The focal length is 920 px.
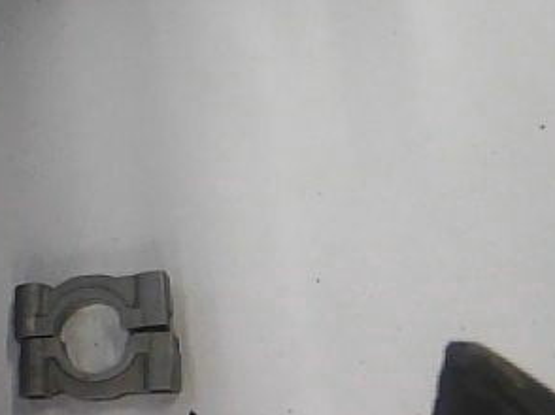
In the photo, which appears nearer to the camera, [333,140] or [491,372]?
[491,372]

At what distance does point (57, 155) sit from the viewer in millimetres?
333

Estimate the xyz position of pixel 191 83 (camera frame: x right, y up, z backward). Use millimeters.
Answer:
(-32, 46, -342)

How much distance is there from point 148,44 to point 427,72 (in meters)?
0.103

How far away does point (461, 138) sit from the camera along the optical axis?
1.085ft

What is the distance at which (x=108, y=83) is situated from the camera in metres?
0.343

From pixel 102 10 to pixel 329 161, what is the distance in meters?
0.107

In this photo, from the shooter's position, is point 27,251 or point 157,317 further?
point 27,251

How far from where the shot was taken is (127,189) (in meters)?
0.327

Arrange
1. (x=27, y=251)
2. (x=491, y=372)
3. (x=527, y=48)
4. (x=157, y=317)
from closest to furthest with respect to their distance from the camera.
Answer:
1. (x=491, y=372)
2. (x=157, y=317)
3. (x=27, y=251)
4. (x=527, y=48)

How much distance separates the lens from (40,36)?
1.150ft

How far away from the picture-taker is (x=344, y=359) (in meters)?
0.306

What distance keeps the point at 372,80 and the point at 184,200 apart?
0.265 ft

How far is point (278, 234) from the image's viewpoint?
0.320 metres

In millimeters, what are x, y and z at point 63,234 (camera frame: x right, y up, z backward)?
(-76, -10, -322)

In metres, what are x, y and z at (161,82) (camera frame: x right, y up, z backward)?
(-0.043, 0.047, -0.342)

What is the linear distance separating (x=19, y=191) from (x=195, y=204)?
0.065m

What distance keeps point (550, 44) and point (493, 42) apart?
1.9 centimetres

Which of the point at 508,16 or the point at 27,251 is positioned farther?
the point at 508,16

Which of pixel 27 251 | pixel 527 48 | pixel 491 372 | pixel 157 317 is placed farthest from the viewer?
pixel 527 48

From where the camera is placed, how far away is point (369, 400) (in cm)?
30.1

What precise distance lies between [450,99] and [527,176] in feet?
0.123

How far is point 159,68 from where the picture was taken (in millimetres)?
344
